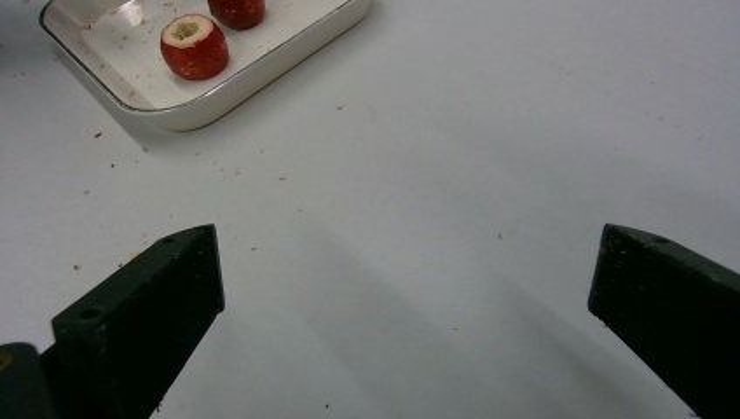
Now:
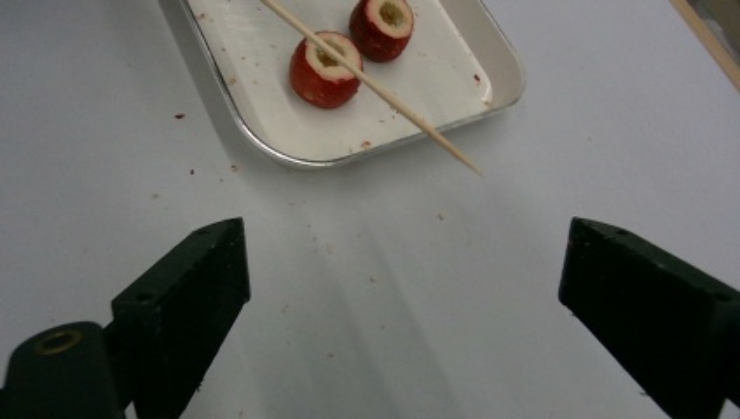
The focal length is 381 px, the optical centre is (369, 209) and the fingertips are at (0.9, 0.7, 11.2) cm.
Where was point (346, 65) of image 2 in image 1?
[199, 30]
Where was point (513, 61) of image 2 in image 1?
out of view
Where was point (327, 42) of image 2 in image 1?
[180, 23]
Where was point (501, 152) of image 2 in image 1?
[390, 36]
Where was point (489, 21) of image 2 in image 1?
out of view
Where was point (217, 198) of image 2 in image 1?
[135, 175]
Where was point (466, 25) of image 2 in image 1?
out of view
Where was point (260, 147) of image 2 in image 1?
[145, 115]
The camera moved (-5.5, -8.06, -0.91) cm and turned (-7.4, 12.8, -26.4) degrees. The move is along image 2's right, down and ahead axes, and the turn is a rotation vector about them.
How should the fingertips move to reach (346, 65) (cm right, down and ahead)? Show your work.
In image 1: (199, 30)
Lens distortion: small
Corrected for the turn = (199, 30) rotated by (7.4, -12.8, 26.4) degrees = (203, -151)
Parallax in y = -151 - 65 = -216 px
Pixels from centre = -151 - 209 = -360 px
Depth = (focal length · move down - pixels from centre · move ahead) / parallax = (381 · (-8.06) - (-360) · (-0.91)) / (-216) = (-3070.86 - 327.6) / (-216) = -3398.46 / (-216) = 15.7 cm
Right of the camera = (x - centre x) · depth / focal length = (346 - 369) · 15.7 / 381 = -0.9 cm
Down from the camera = (y - centre y) · depth / focal length = (65 - 209) · 15.7 / 381 = -5.9 cm
From the fingertips = (right, down, depth) - fingertips = (-0.9, -5.9, 15.7) - (0.9, 0.7, 11.2) = (-1.8, -6.6, 4.5) cm
If I closed now, would that point be between the fingertips? no
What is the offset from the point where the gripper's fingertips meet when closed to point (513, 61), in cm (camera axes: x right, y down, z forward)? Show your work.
In image 1: out of view, so can't triangulate
Depth by eye ≈ 20.0 cm
Right of the camera = (x - centre x) · depth / focal length = (513 - 369) · 20.0 / 381 = 7.6 cm
Down from the camera = (y - centre y) · depth / focal length = (61 - 209) · 20.0 / 381 = -7.8 cm
From the fingertips = (right, down, depth) - fingertips = (7.6, -7.8, 20.0) - (0.9, 0.7, 11.2) = (6.7, -8.5, 8.8) cm
If I closed now, would that point be between the fingertips? no
